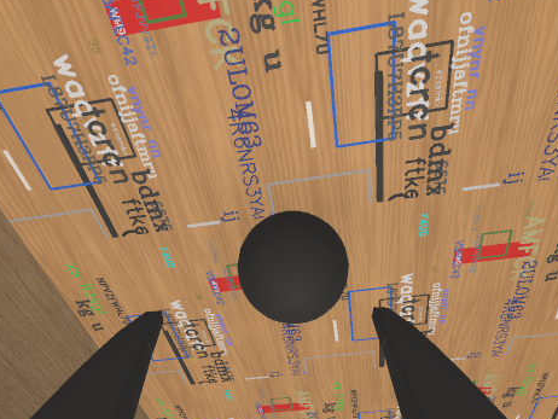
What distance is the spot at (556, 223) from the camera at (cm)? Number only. 21.0
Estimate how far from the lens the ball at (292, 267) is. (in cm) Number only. 16.0
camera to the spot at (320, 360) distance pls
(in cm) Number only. 28.8
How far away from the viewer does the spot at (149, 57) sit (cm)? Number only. 16.1
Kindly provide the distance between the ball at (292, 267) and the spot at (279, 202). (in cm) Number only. 5.5
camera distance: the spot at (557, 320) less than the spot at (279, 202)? No
